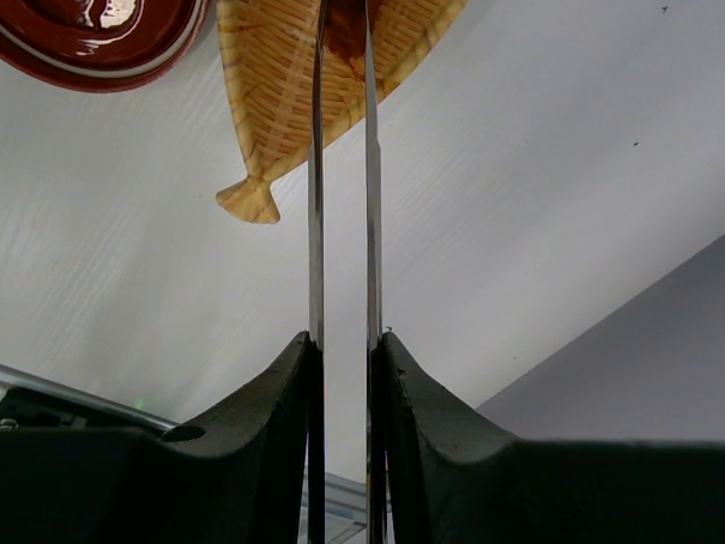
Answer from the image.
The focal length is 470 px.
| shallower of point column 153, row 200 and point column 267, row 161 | point column 267, row 161 |
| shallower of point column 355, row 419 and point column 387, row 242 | point column 387, row 242 |
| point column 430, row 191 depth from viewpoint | 12 in |
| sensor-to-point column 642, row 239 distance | 13 in |
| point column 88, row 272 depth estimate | 12 in |
